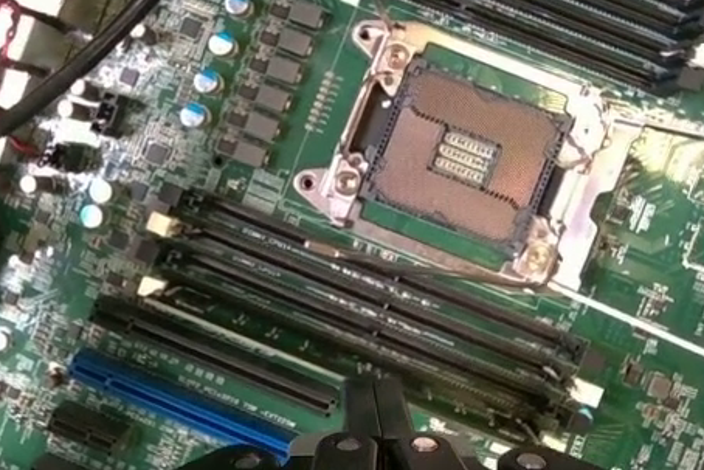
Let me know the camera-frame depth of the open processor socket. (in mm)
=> Approx. 211 millimetres
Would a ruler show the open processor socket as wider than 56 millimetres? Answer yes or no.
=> Yes
